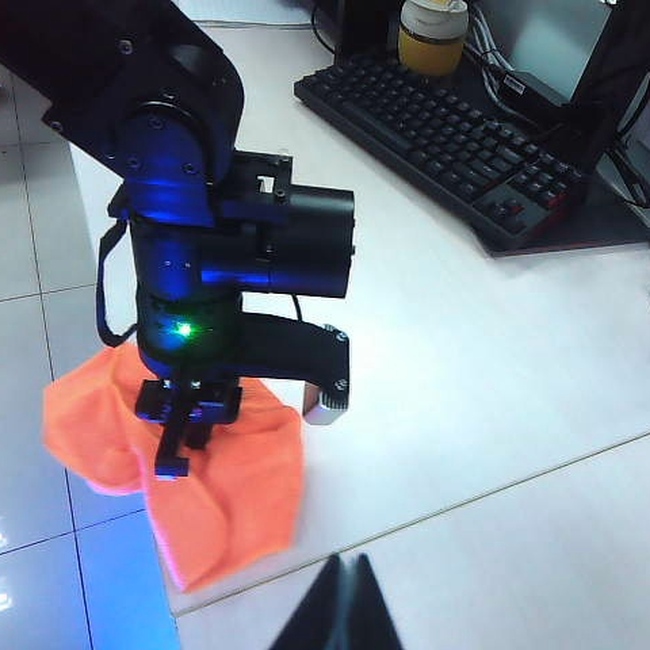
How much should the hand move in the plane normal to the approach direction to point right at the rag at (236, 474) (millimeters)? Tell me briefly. You'd move 107 mm to the left and 217 mm down.
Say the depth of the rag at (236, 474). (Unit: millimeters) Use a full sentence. Measured from the camera, the rag at (236, 474) is 408 mm away.
